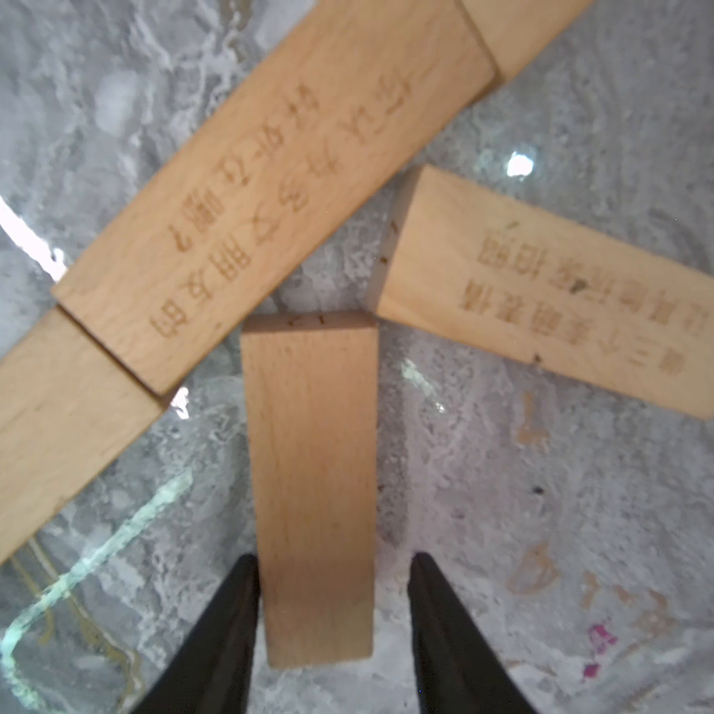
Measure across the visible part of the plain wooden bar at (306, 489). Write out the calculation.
Physical size ~ 2.4 cm
Edges: (254, 492), (377, 486)
Size in the image = sqrt((377 - 254)**2 + (492 - 486)**2) = 123 px
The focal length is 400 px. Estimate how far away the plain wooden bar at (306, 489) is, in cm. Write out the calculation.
Depth = focal length * physical size / size in the image = 400 * 2.4 / 123 = 7.8 cm
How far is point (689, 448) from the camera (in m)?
0.102
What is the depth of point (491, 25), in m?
0.060
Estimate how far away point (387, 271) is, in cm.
7.0
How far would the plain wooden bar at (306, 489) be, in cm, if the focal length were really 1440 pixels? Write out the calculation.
Depth = focal length * physical size / size in the image = 1440 * 2.4 / 123 = 28.1 cm
